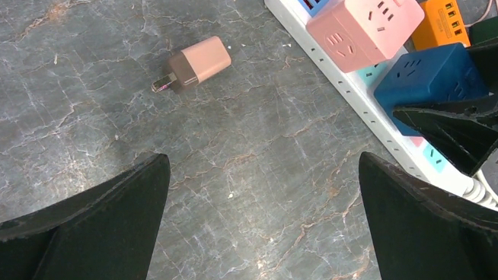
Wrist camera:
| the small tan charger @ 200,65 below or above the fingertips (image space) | Above |
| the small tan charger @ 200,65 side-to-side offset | Left 2in |
